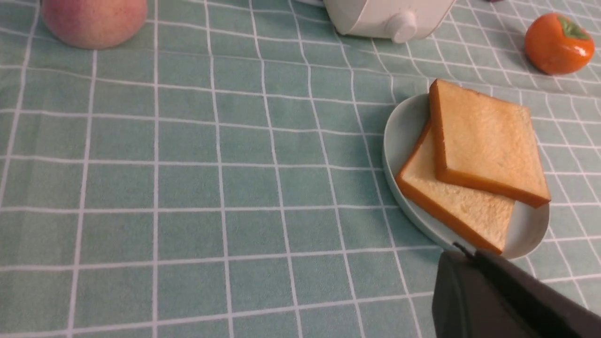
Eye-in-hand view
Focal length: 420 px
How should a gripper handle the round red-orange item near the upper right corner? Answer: It should grasp the item gently around its sides to avoid crushing or rolling it.
So how far is the plate @ 399,141 from the point at 150,95? A rough figure will do. Answer: Approx. 236 millimeters.
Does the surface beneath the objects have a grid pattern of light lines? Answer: Yes, it does.
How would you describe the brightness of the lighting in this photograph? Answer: Moderate and somewhat subdued
